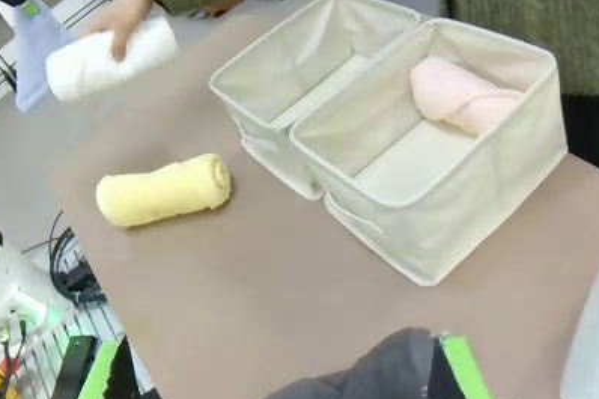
The photo shows the pink roll @ (453, 95), relative to the yellow roll @ (191, 185), on the right.
Looking at the image, the pink roll @ (453, 95) is positioned relative to the yellow roll @ (191, 185) in this vertical direction: up.
